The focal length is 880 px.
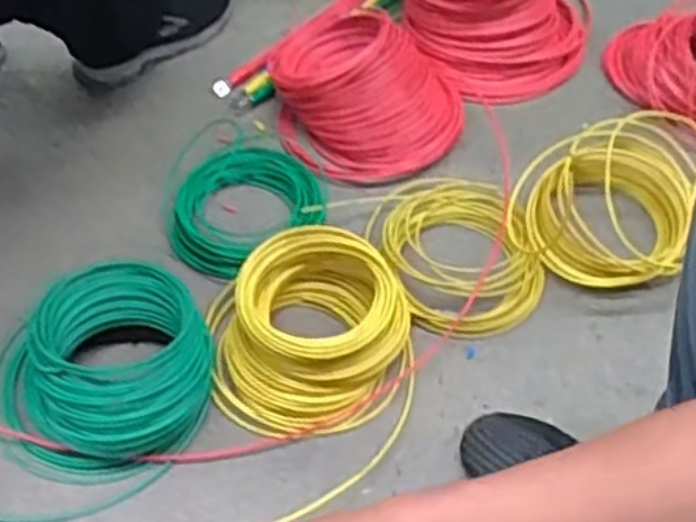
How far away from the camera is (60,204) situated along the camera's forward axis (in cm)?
106.9

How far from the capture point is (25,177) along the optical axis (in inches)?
42.80

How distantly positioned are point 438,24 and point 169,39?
36.1 centimetres

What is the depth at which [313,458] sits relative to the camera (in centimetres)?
85.5

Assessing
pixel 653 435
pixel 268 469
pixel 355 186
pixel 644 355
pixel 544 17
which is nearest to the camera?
pixel 653 435

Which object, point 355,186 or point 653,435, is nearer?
point 653,435

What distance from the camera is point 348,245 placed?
3.053 feet

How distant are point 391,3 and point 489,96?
193 mm

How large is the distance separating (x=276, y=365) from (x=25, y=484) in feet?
0.891

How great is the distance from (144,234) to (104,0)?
269 millimetres

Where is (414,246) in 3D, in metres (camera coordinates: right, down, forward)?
(0.073, -0.016, 0.983)

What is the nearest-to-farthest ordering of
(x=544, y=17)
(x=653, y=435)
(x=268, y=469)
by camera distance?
(x=653, y=435), (x=268, y=469), (x=544, y=17)

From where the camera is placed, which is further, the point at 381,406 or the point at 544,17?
the point at 544,17

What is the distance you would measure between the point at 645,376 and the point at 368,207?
0.361 meters

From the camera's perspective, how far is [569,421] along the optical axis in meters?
0.863

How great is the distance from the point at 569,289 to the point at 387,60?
1.193 feet

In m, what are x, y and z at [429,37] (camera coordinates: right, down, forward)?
(0.107, -0.294, 1.167)

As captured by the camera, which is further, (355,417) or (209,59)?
(209,59)

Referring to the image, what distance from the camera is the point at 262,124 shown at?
1134 millimetres

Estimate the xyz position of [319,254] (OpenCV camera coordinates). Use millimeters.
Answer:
(-30, -7, 936)

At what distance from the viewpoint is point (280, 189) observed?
1.068 metres

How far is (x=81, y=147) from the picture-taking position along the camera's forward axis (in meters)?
1.119

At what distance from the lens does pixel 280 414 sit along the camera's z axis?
0.885 meters
